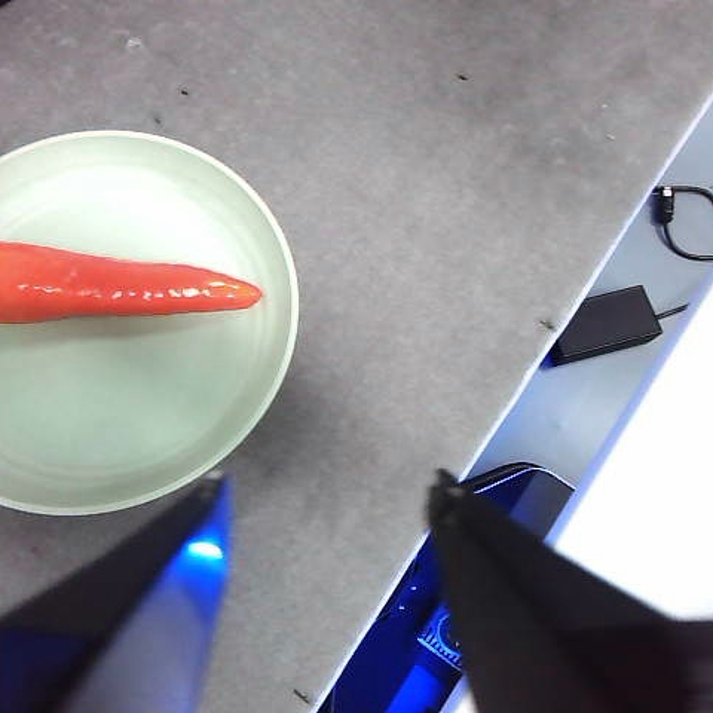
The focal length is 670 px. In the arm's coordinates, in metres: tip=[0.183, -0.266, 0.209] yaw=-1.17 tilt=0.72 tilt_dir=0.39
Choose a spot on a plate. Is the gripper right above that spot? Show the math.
Plate: at (86, 415)
Spot straight below the gripper: (330, 563)
Error right in the picture ≈ -0.122 m
Error up in the picture ≈ 0.073 m
Picture right, in the arm's axes = (cos(yaw), sin(yaw)) = (cos(-1.17), sin(-1.17)) = (0.390, -0.921)
Picture up, in the arm's axes = (-sin(yaw), cos(yaw)) = (0.921, 0.390)
Move = error right * picture right + error up * picture up = -0.122 * (0.390, -0.921) + 0.073 * (0.921, 0.390) = (0.020, 0.141) m
New position = tip + move = (0.183, -0.266) + (0.020, 0.141) = (0.203, -0.125) m
Length of the move = sqrt(0.020^2 + 0.141^2) = 0.142 m
Lined up (within 0.02 m)? 0.142 >= 0.02, so no
